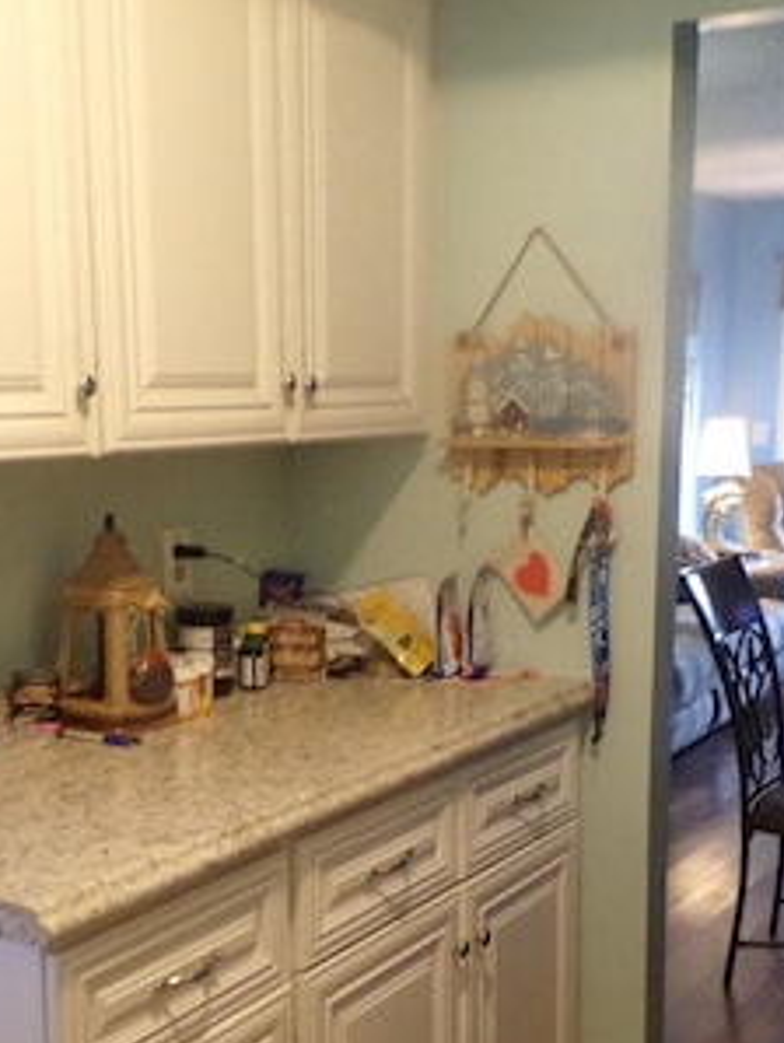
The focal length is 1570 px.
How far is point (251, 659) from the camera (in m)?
2.681
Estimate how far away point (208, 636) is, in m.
2.666
